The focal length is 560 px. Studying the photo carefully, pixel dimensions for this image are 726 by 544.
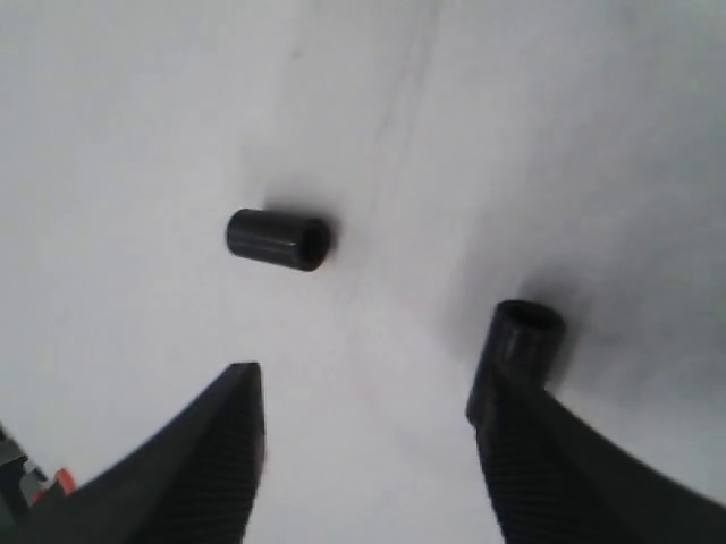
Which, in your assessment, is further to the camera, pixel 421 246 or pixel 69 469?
pixel 69 469

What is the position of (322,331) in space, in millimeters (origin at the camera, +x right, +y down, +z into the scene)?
(-15, 31, 206)

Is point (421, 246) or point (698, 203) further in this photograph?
point (421, 246)

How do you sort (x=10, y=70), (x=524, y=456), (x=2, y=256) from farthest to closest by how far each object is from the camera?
(x=2, y=256) → (x=10, y=70) → (x=524, y=456)

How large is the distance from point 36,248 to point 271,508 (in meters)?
0.194

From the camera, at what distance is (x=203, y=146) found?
22.1cm

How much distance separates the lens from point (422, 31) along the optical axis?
158 mm

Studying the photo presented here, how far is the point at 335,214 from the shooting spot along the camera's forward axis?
7.51 inches

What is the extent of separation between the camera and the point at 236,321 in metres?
0.232

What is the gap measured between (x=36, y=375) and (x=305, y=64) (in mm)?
283

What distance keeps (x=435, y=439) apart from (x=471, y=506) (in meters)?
0.024

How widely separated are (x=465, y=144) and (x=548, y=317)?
0.053 meters

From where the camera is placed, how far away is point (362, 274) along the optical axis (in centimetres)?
19.0

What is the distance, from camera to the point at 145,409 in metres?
0.288

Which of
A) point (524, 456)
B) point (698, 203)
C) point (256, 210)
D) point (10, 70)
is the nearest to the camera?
point (524, 456)

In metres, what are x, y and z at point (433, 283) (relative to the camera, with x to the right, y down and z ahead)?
(0.022, 0.011, 0.175)

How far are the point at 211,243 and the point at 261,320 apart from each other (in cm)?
3.8

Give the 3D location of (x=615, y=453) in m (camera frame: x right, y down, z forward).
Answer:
(0.035, 0.029, 0.079)

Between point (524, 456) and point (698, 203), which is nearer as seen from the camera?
point (524, 456)

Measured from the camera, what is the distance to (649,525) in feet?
0.202

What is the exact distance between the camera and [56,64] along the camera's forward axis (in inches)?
10.45

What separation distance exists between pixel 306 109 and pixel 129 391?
0.623 ft

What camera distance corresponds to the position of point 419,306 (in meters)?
0.180
